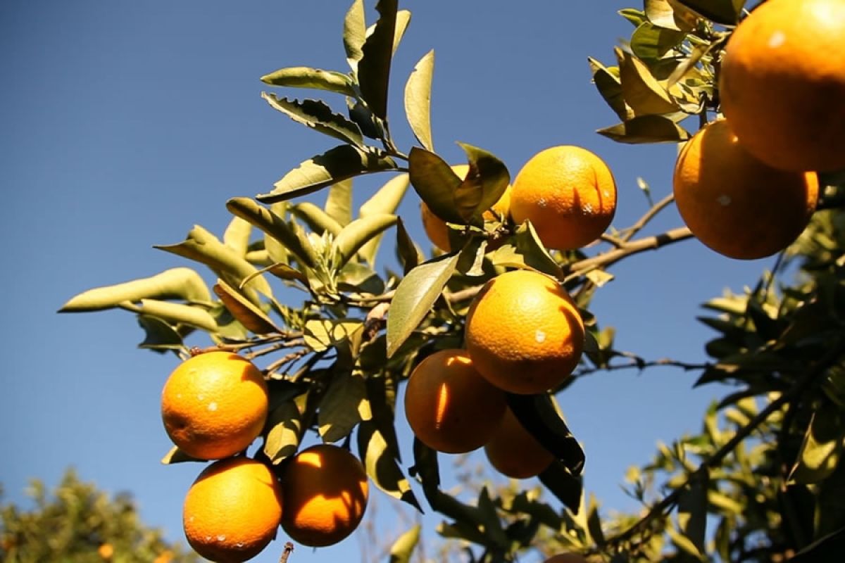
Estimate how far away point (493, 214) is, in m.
1.004
